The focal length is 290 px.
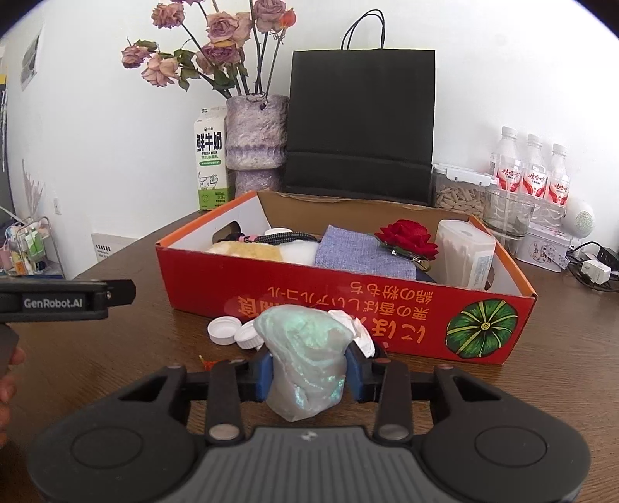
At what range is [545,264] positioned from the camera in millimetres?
376

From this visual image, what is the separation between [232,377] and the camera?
0.270 ft

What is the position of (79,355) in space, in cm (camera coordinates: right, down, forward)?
(-21.9, 7.3, 20.2)

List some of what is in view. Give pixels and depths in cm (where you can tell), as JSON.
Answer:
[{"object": "crumpled translucent plastic bag", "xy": [306, 360], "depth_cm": 12.5}, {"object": "cotton-swab case", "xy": [464, 251], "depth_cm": 23.7}, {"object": "blue cloth pouch", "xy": [360, 251], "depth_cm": 29.0}, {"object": "red cardboard box", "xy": [310, 288], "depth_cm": 21.2}, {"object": "glass", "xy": [507, 214]}]

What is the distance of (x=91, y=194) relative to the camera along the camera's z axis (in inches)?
34.76

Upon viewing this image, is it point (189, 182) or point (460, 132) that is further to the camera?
point (189, 182)

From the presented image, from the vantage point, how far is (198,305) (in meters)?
0.258

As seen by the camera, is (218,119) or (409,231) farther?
(218,119)

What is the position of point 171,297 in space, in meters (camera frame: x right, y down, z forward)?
(-0.139, 0.018, 0.265)

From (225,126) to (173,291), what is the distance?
0.423 metres

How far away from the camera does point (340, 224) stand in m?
0.418

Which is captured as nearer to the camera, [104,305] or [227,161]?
[104,305]

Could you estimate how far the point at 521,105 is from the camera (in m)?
0.374

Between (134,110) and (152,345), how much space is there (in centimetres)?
82.9

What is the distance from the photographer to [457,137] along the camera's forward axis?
18.17 inches

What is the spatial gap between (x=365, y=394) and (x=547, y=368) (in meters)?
0.230

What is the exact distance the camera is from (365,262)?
26.9 cm

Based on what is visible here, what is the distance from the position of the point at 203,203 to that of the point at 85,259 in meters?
1.013
